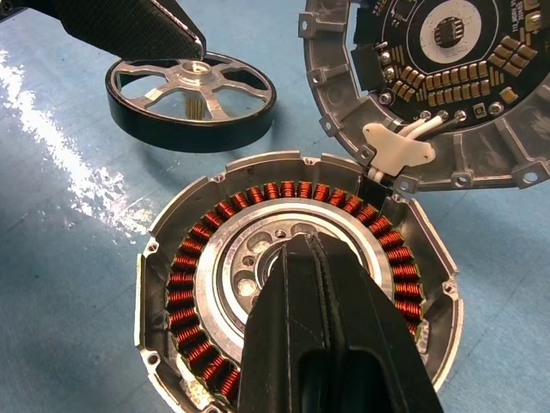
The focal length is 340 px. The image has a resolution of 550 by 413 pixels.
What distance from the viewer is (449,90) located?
0.332 feet

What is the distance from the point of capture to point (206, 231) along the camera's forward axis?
122 millimetres

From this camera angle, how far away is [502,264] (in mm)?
138

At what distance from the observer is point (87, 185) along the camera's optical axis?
0.176 metres

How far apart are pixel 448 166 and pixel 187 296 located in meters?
0.093

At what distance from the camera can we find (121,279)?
14.3 centimetres

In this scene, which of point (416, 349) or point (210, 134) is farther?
point (210, 134)

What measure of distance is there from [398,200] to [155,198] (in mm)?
114

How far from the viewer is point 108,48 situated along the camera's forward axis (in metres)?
0.109

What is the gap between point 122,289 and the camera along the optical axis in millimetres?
140

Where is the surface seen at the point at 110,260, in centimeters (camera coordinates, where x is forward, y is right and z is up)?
(14.9, -7.0, -2.4)

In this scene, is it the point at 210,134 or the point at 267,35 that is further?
the point at 267,35

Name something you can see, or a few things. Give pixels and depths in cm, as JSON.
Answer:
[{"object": "rotor", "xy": [191, 98], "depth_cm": 17.3}, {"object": "lid", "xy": [447, 86], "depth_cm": 10.3}, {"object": "housing", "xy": [155, 311], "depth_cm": 10.3}]

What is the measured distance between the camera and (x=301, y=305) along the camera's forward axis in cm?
6.7

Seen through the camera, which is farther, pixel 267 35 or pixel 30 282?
pixel 267 35

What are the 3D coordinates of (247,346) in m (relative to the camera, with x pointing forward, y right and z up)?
(0.062, -0.004, -0.026)

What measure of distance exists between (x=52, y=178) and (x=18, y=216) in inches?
1.02

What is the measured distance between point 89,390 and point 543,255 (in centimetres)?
18.5
